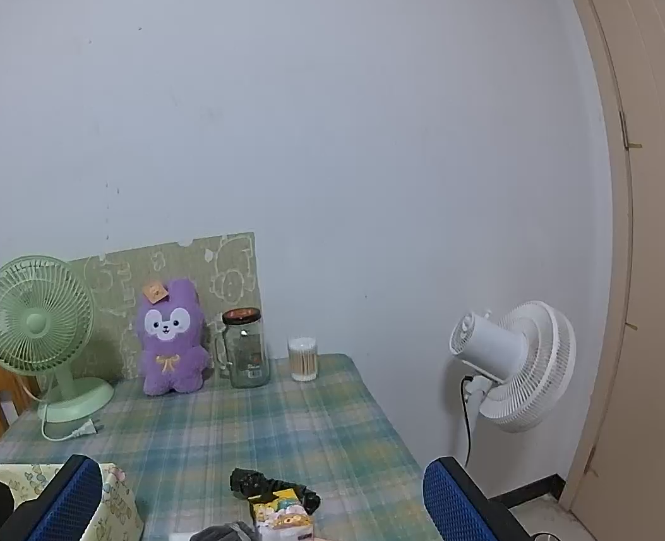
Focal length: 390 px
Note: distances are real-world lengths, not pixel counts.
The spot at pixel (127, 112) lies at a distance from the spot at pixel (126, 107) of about 1.2 centimeters.
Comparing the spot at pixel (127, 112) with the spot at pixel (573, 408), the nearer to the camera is the spot at pixel (127, 112).
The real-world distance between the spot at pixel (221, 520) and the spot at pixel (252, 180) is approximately 61.4 centimeters.
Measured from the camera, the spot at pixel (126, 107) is 67.0 centimeters away.
